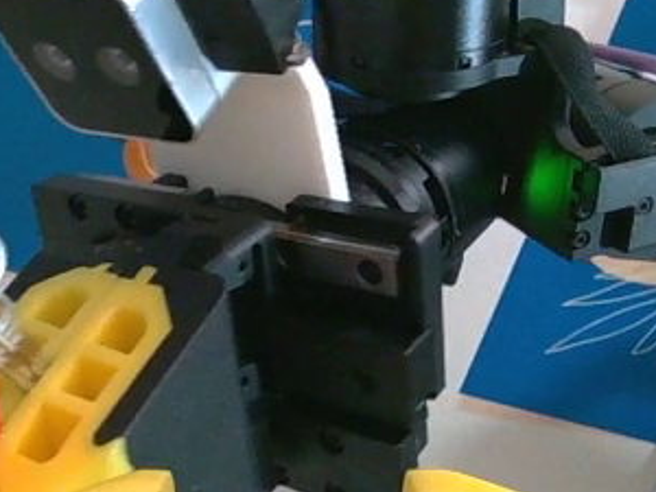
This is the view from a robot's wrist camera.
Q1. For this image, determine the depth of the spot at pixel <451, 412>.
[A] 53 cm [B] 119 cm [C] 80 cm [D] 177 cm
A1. C

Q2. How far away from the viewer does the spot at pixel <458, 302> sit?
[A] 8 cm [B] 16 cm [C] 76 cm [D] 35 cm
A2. C

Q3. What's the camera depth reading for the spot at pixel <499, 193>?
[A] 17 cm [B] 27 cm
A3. B

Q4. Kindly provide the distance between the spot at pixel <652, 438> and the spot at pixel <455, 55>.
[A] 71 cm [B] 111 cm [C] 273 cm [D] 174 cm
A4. A

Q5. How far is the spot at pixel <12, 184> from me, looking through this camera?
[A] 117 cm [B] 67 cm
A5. B

